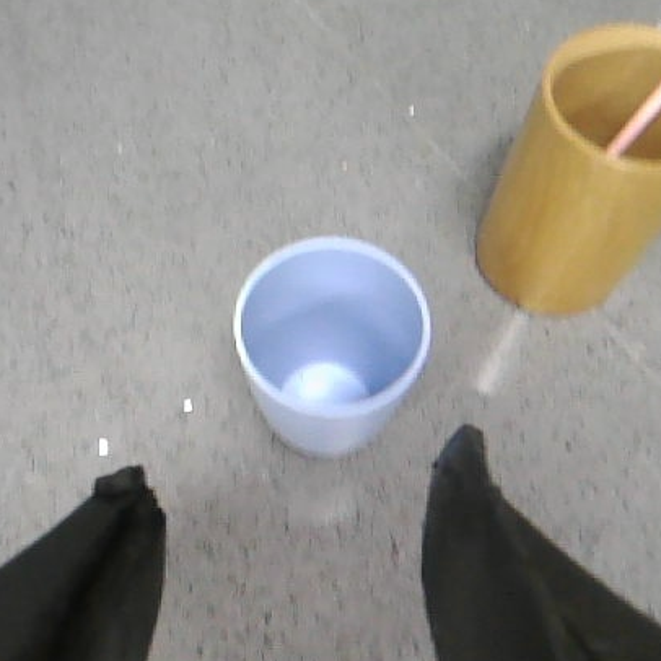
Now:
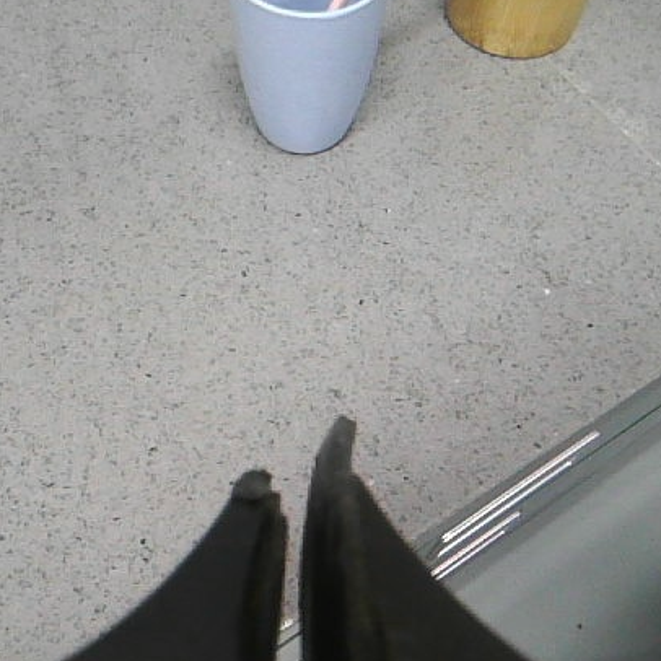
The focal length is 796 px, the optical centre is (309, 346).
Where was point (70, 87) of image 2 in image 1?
[70, 378]
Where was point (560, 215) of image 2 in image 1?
[618, 527]
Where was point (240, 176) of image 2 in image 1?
[260, 489]
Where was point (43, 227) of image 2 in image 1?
hidden
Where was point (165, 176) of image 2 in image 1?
[178, 493]
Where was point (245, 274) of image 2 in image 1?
[271, 623]
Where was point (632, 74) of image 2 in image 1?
out of view
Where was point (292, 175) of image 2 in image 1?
[317, 484]
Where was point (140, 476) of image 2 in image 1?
out of view
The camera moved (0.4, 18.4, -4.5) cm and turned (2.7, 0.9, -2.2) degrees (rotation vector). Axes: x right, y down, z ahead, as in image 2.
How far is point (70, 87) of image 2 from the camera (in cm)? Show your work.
Same point in image 1: (70, 378)
Lens distortion: small
Without the rotation = (70, 378) rotated by (-2.7, -0.9, 2.2) degrees = (54, 406)
Shift in y = 406 - 87 = 319 px
Pixels from centre = 406 - 346 = 60 px
Depth = (focal length * move down - pixels from centre * move ahead) / shift = (796 * 18.4 - 60 * (-4.5)) / 319 = (14646.4 - (-270)) / 319 = 14916.4 / 319 = 46.8 cm
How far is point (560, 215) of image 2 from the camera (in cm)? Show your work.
Same point in image 1: (618, 527)
Lens distortion: small
Without the rotation = (618, 527) rotated by (-2.7, -0.9, 2.2) degrees = (599, 577)
Shift in y = 577 - 215 = 362 px
Pixels from centre = 577 - 346 = 231 px
Depth = (focal length * move down - pixels from centre * move ahead) / shift = (796 * 18.4 - 231 * (-4.5)) / 362 = (14646.4 - (-1039.5)) / 362 = 15685.9 / 362 = 43.3 cm
